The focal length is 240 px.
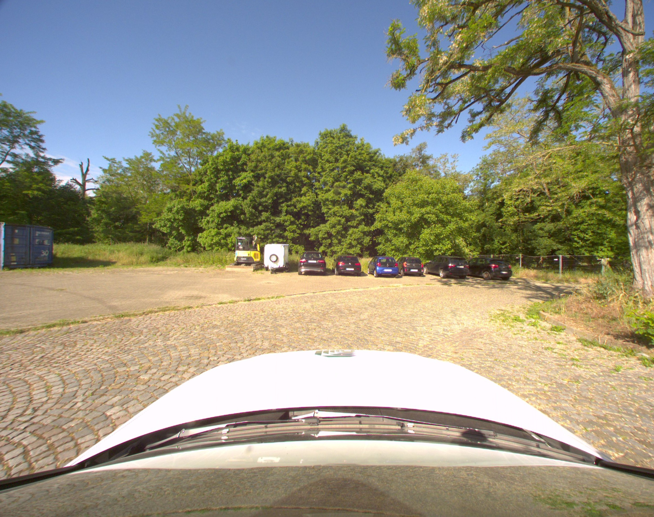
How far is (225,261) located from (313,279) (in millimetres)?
10538

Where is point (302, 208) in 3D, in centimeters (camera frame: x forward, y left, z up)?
(2914, 344, 564)

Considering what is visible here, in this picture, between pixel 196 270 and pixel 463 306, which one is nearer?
pixel 463 306

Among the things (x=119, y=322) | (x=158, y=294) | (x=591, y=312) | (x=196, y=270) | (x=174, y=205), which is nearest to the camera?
(x=119, y=322)

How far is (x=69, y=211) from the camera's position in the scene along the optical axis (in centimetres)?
2697

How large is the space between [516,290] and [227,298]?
13.4m

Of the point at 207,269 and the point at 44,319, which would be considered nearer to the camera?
the point at 44,319

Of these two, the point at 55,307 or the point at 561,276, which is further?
the point at 561,276

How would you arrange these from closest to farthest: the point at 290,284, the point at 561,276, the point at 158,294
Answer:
the point at 158,294
the point at 290,284
the point at 561,276

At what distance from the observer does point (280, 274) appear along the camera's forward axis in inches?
634

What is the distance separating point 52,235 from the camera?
15.9 meters

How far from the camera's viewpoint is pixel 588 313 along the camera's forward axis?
18.6ft

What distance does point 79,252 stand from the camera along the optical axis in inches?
751

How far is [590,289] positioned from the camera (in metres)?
6.33

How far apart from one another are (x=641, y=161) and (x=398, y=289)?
7770 mm

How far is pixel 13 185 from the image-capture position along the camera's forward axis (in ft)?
73.5

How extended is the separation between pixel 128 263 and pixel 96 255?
107 inches

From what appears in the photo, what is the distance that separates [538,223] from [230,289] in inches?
1719

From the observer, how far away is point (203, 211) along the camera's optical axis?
28.8 m

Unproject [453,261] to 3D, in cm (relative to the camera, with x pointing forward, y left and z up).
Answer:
(1769, -878, -35)

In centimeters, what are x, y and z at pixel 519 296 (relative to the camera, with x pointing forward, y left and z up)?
(1025, -786, -165)

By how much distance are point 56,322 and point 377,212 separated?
30.7m

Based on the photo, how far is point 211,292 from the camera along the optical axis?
9061 mm
